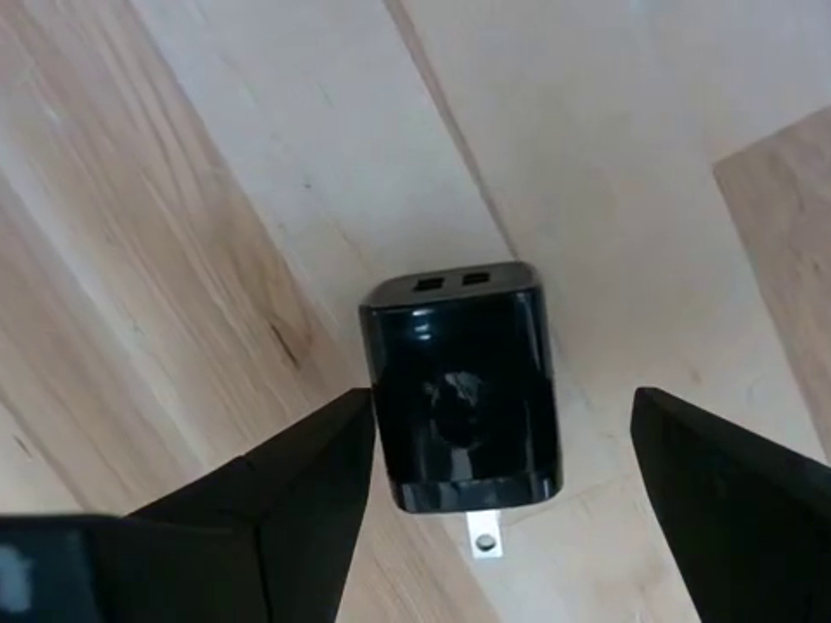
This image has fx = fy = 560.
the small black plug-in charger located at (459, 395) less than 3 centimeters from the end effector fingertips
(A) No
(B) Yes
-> (B) Yes
